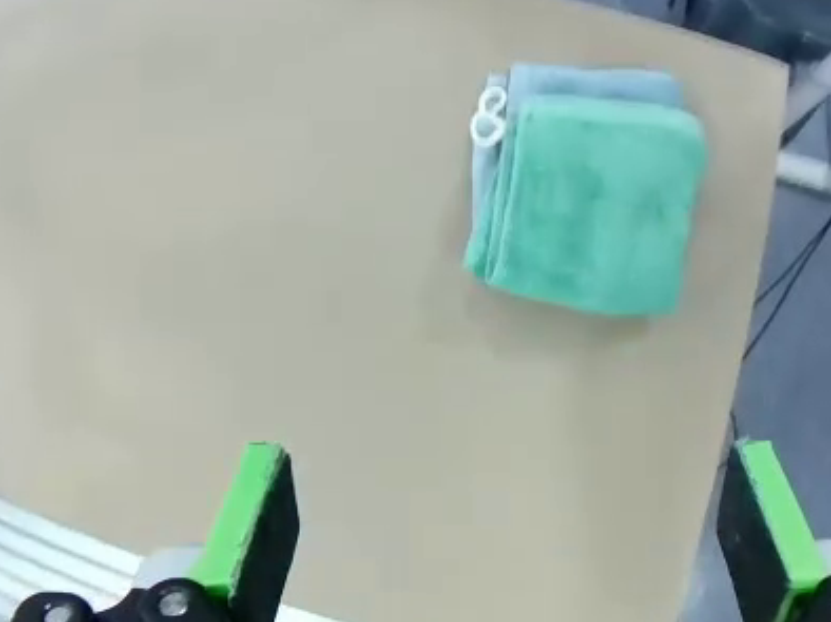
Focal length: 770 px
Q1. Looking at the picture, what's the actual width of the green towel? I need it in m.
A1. 0.164

